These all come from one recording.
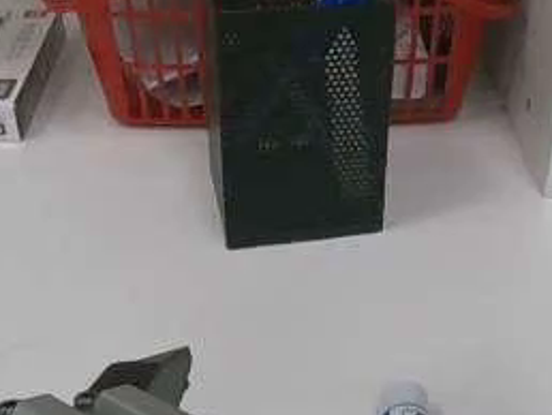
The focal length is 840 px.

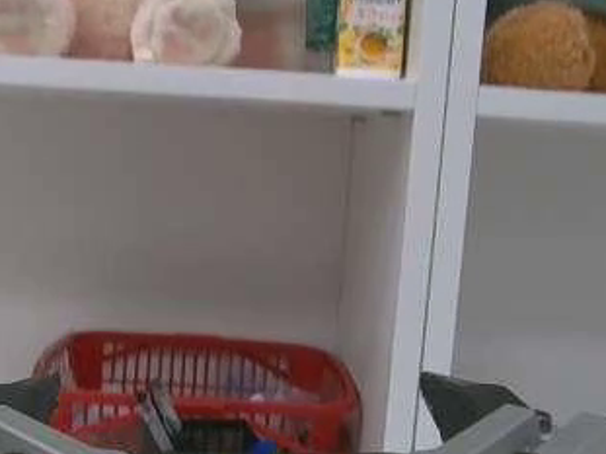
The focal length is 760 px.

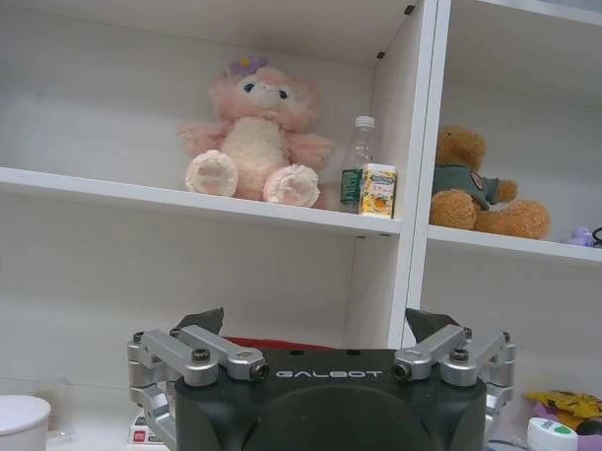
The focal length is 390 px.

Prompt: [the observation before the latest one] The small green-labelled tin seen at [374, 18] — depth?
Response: Somewhere near 497 millimetres.

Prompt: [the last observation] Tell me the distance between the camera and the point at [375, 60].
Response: Depth: 744 millimetres.

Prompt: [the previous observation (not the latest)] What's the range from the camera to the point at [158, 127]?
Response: About 697 millimetres.

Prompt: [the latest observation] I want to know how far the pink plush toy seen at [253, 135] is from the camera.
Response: Roughly 602 millimetres from the viewpoint.

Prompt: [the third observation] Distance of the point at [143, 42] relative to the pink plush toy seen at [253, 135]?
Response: About 326 millimetres, straight-line.

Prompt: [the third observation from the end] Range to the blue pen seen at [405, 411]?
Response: I'd estimate 271 millimetres.

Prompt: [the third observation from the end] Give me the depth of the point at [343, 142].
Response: Somewhere near 349 millimetres.

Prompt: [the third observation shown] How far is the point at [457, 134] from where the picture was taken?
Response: I'd say 681 millimetres.

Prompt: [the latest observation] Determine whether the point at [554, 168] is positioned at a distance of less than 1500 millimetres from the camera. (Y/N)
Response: Y

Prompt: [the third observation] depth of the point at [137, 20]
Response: 686 millimetres from the camera.

